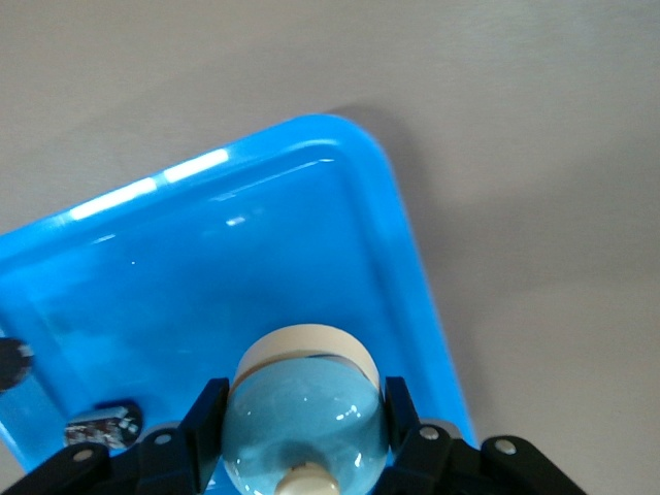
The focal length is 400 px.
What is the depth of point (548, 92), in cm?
19.6
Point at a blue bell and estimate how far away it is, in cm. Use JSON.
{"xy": [304, 422], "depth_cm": 11.8}
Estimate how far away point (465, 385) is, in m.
0.258
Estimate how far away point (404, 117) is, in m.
0.210
